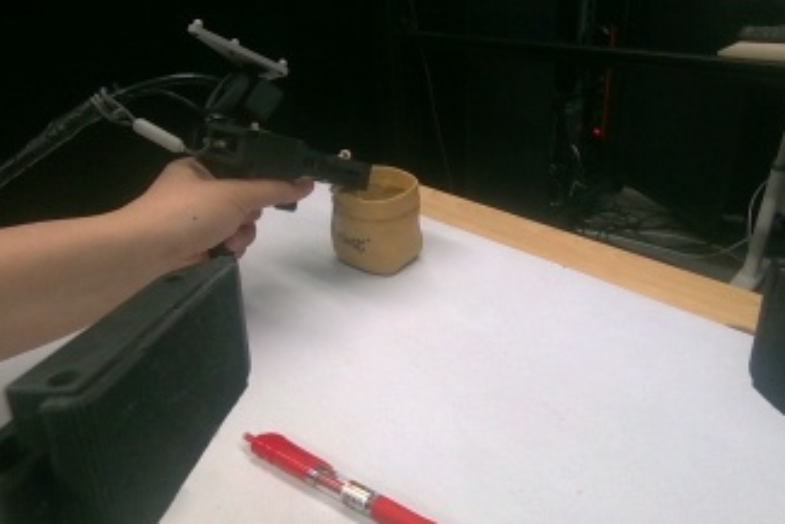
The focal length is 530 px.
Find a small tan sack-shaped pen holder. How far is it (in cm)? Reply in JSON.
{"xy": [378, 230], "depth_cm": 45.6}
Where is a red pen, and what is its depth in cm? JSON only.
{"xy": [271, 445], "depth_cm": 29.5}
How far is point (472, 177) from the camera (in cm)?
170.5
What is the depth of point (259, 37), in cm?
117.8
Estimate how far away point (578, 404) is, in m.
0.331
